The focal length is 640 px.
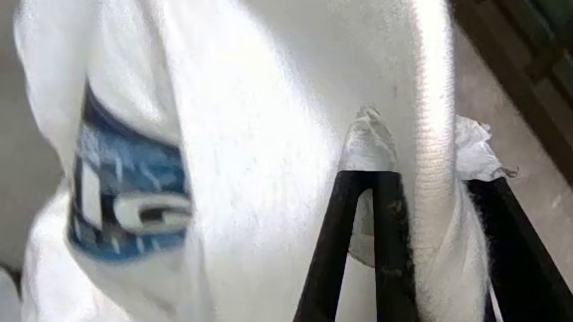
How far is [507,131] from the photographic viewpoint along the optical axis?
801mm

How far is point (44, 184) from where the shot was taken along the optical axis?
3.289ft

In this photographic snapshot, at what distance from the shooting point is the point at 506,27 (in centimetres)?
80.0

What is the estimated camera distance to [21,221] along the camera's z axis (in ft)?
3.19

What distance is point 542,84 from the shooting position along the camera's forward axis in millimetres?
769
